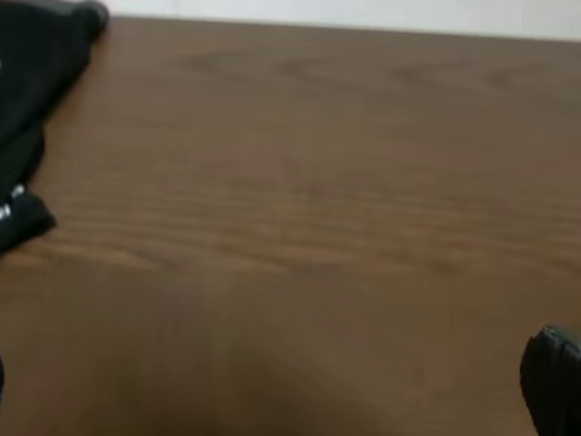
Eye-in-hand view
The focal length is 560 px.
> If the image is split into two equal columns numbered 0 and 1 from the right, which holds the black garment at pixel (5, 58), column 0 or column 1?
column 1
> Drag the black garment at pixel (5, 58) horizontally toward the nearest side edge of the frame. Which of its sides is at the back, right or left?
right
